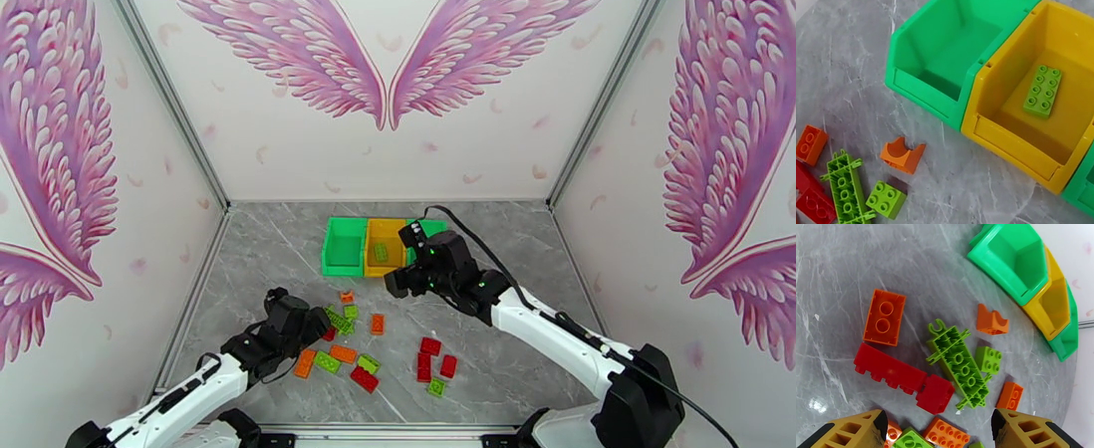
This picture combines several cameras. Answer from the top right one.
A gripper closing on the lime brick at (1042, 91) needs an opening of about 3.1 centimeters.
